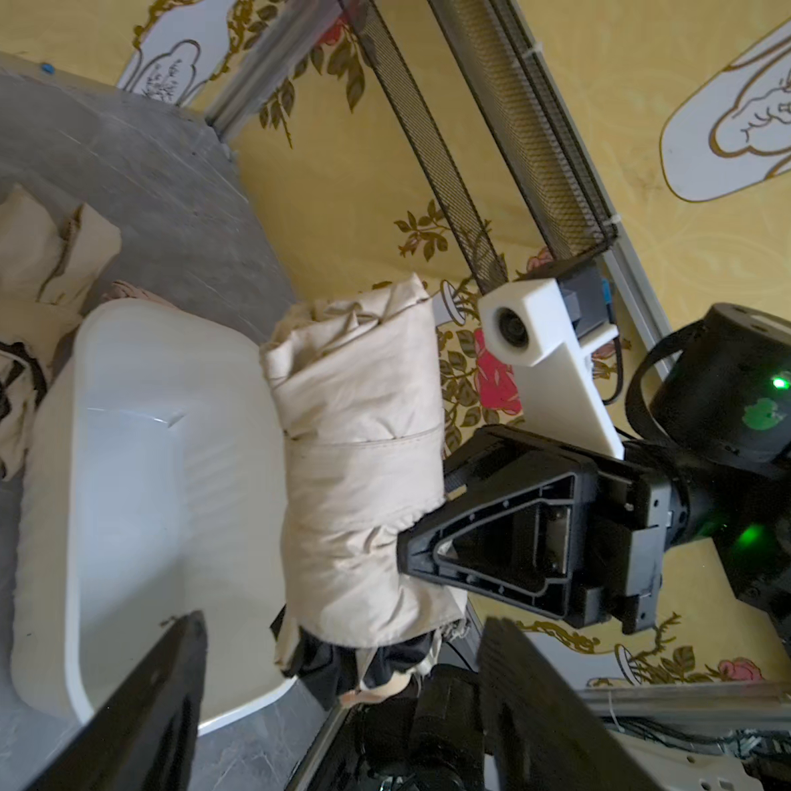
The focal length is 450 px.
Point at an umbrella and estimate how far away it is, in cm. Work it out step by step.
Position in the image: (349, 355)
Endpoints: (334, 301), (379, 698)
Apparent span = sqrt((379 - 334)**2 + (698 - 301)**2) = 400 px
True span ~ 15.1 cm
Distance from the camera = focal length * true span / apparent span = 450 * 15.1 / 400 = 17.0 cm
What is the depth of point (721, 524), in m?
0.235
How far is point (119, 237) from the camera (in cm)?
38.3
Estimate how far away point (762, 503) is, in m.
0.227
